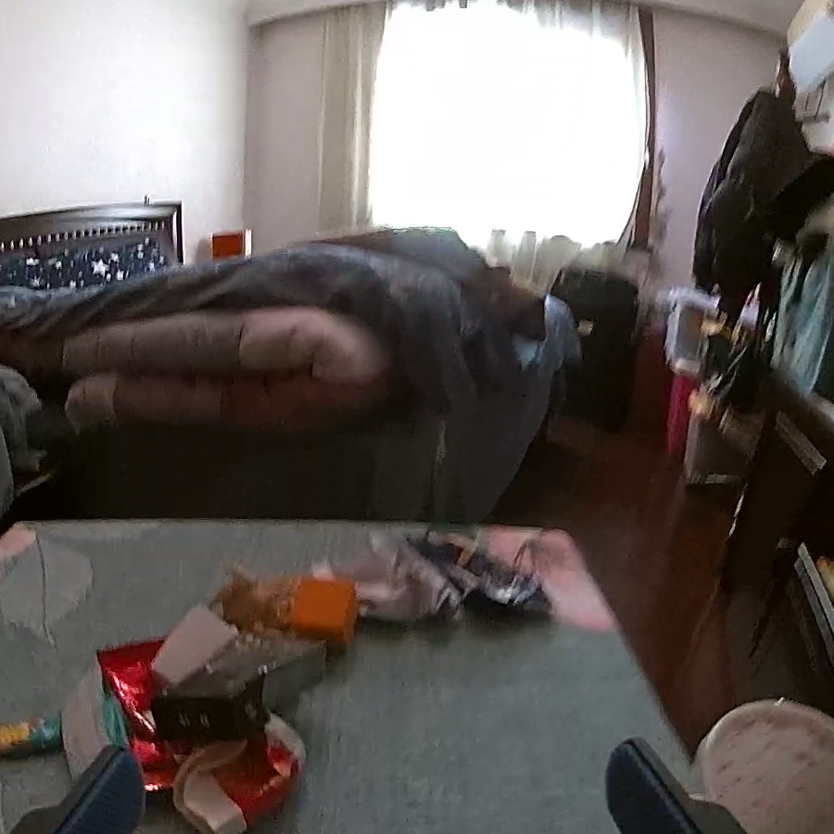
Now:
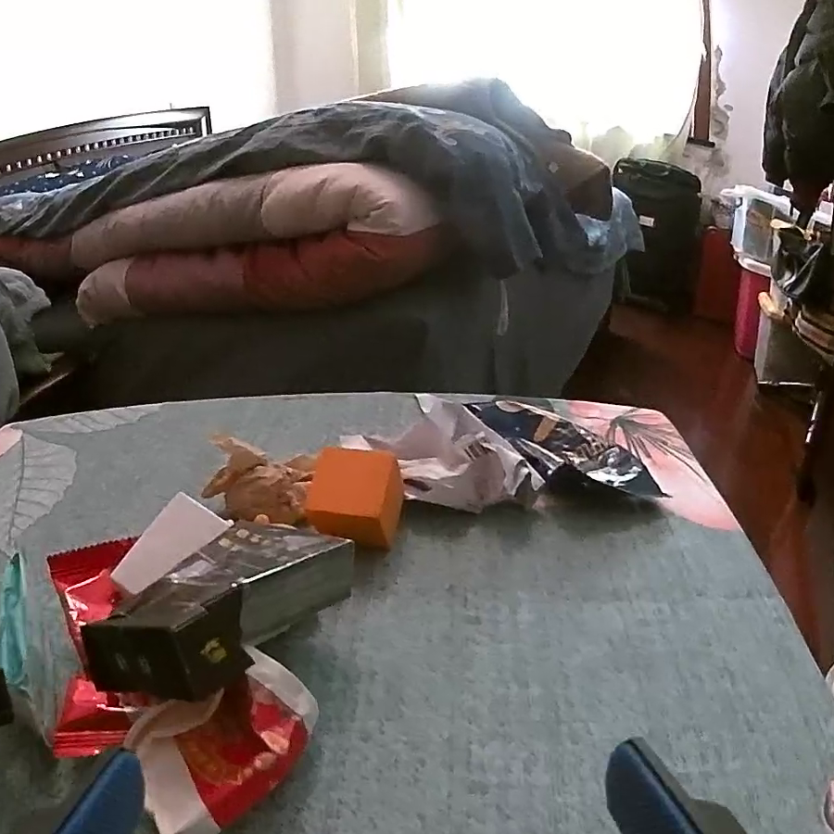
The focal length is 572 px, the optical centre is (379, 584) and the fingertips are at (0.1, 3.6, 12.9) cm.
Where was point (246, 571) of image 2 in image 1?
[260, 663]
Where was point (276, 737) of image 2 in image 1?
[283, 768]
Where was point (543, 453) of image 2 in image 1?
[463, 574]
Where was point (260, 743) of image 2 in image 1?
[272, 772]
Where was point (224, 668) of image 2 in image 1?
[255, 723]
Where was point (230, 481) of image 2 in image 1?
[230, 596]
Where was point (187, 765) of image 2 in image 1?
[222, 789]
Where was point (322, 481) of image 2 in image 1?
[301, 602]
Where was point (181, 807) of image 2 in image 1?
[222, 812]
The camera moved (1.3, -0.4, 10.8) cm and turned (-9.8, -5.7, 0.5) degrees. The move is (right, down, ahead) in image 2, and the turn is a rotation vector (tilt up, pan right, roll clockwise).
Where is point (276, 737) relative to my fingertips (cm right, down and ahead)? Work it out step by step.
In image 1: (283, 768)
Lens distortion: too large to triangulate
Depth ≈ 16.7 cm
Right of the camera ≈ -3.1 cm
Down from the camera ≈ 4.6 cm
Offset = (right, down, depth) - fingertips = (-3.1, 4.6, 16.7) - (0.1, 3.6, 12.9) = (-3.2, 1.0, 3.8) cm
Between the fingers? no
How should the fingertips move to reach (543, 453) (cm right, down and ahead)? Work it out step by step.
In image 1: (463, 574)
Lens distortion: too large to triangulate
Depth ≈ 32.2 cm
Right of the camera ≈ 9.7 cm
Down from the camera ≈ -7.8 cm
Offset = (right, down, depth) - fingertips = (9.7, -7.8, 32.2) - (0.1, 3.6, 12.9) = (9.6, -11.4, 19.3) cm
Between the fingers? no
